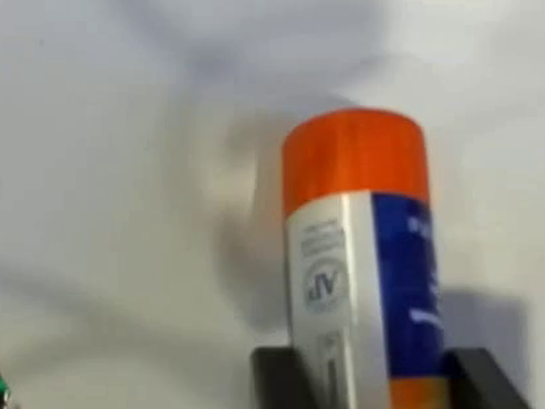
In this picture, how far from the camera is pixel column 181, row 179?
20.2 cm
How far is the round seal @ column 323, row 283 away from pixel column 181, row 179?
5.0 cm
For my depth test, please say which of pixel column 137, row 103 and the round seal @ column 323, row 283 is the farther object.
Pixel column 137, row 103
